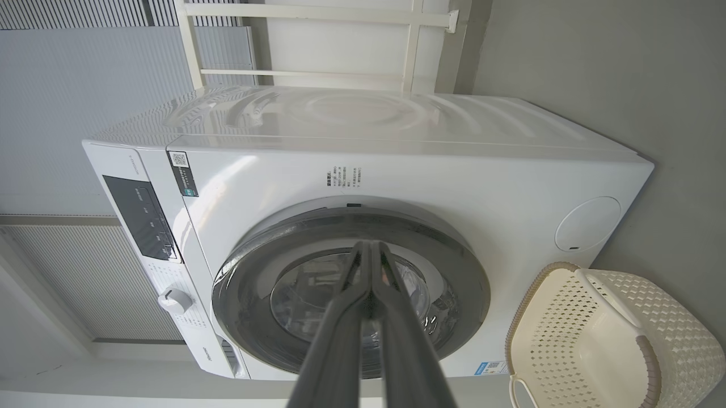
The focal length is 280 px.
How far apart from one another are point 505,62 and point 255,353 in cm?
93.6

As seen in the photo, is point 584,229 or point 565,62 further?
point 565,62

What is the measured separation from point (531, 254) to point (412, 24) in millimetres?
851

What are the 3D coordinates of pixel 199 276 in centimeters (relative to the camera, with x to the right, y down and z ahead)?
(-26.3, 11.7, 44.1)

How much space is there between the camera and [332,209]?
0.335 m

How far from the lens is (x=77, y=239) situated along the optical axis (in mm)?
1202

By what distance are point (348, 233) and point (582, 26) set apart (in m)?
0.601

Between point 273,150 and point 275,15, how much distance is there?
2.278 feet

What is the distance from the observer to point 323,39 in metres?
0.946

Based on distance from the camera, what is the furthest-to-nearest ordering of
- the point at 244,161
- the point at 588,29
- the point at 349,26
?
the point at 349,26 → the point at 588,29 → the point at 244,161

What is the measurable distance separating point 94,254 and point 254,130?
144.5 cm

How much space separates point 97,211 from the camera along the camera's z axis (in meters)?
1.202

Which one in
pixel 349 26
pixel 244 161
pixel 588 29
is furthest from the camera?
pixel 349 26

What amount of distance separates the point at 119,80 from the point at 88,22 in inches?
7.72

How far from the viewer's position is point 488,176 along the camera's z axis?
0.343 meters

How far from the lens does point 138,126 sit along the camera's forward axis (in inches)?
14.36

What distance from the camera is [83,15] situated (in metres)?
0.840

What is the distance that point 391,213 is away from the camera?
13.15 inches

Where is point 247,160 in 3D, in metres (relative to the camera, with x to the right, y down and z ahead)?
(-0.136, -0.053, 0.327)

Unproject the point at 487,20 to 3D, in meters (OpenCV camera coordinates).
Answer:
(0.392, -0.572, 0.833)

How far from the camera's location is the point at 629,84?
412 mm

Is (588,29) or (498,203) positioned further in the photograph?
(588,29)

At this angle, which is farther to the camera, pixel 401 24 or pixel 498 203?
pixel 401 24
